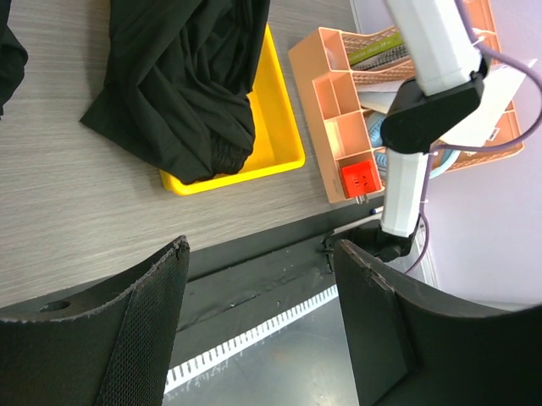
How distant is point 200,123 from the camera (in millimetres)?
418

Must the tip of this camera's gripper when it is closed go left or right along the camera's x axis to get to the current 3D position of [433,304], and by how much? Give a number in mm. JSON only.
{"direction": "right", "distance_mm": 39}

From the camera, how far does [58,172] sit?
392mm

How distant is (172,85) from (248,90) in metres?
0.098

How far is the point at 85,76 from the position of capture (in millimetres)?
425

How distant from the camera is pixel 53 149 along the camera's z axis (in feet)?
1.289

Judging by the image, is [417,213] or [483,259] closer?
[417,213]

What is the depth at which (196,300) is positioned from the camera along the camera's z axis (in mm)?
476

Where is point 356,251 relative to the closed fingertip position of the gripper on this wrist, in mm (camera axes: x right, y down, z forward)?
(35, -1, -25)

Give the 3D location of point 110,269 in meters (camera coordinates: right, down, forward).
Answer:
(-0.202, 0.081, 0.414)

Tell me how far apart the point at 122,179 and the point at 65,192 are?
6.8 centimetres

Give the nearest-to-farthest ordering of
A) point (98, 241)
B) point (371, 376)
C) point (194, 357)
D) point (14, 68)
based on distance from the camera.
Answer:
point (371, 376), point (14, 68), point (98, 241), point (194, 357)

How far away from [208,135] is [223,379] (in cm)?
35.1

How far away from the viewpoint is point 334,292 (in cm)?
65.9

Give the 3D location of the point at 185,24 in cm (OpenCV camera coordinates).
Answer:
(-9.0, -18.8, 34.2)

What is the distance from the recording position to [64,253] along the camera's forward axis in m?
0.386

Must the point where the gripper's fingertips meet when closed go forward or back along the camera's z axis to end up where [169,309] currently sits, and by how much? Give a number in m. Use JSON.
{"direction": "back", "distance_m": 0.031}

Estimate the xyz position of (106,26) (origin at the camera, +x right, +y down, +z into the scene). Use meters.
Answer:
(-0.227, -0.245, 0.451)

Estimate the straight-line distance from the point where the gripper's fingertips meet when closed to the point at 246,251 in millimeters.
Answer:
409

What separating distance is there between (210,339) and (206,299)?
59 millimetres

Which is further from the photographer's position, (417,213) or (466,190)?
(466,190)

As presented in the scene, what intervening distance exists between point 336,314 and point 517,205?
48.5cm

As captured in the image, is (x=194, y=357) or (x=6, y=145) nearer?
(x=6, y=145)

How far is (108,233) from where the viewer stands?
418 millimetres

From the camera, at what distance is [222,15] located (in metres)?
0.373

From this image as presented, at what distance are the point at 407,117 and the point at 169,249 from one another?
35.4cm

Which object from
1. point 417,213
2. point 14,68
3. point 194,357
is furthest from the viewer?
point 417,213
